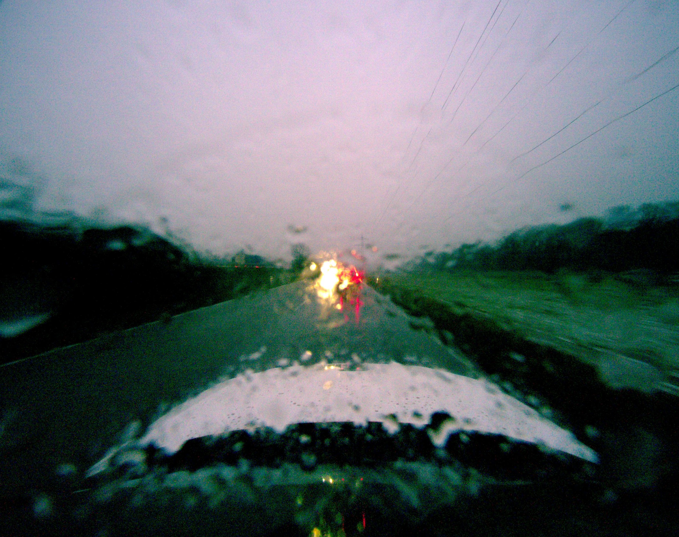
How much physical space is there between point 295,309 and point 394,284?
1043cm

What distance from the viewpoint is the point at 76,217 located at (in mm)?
13655

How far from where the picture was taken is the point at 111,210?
47.0 feet

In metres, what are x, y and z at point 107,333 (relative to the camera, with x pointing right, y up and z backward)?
(-5.95, -1.66, -6.39)

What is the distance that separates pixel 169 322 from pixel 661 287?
60.6 meters

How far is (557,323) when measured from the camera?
19113 millimetres

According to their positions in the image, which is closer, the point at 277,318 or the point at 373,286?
the point at 277,318

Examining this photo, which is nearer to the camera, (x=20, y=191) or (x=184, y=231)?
(x=20, y=191)

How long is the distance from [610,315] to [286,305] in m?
26.0

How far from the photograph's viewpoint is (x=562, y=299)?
30.3 metres

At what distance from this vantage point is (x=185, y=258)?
1650 cm

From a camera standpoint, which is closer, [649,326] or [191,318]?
[191,318]

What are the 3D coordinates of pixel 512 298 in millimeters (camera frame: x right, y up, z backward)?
(21457, -3964, -32419)

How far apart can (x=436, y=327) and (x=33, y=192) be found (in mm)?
16432

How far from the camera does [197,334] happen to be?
20.3 feet

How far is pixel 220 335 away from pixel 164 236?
11777 millimetres

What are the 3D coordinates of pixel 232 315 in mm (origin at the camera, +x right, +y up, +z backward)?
(-3856, -1642, -8772)

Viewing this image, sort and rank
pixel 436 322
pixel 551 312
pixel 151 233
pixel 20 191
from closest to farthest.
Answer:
1. pixel 436 322
2. pixel 20 191
3. pixel 151 233
4. pixel 551 312

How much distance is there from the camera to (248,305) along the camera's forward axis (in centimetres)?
1103

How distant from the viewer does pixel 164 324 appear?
7.42 m

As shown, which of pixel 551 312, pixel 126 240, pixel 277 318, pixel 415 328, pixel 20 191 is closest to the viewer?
pixel 415 328

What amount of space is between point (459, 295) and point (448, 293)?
3.64m

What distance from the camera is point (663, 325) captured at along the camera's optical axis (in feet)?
56.6
